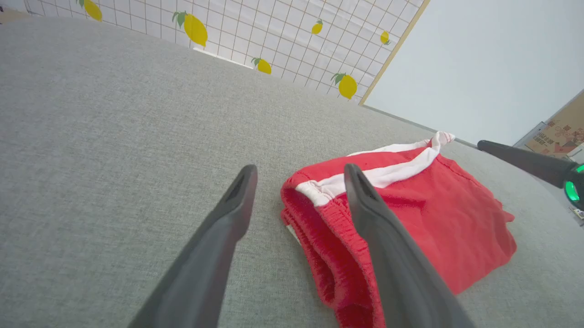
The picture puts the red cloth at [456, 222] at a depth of 21.6cm.
